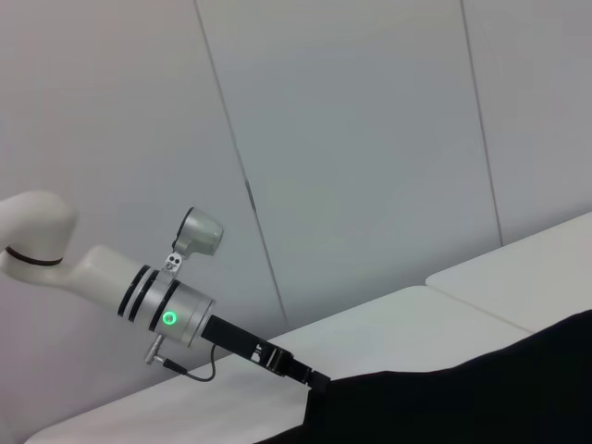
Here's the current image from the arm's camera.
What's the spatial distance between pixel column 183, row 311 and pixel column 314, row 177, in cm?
approx 37.1 centimeters
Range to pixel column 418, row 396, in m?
Looks like 0.567 meters.
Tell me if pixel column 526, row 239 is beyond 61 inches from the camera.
no
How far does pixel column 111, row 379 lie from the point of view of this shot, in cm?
Around 80.4 centimeters.
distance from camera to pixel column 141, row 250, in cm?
Roughly 80.1 centimeters from the viewpoint.
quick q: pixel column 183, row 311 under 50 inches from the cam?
yes
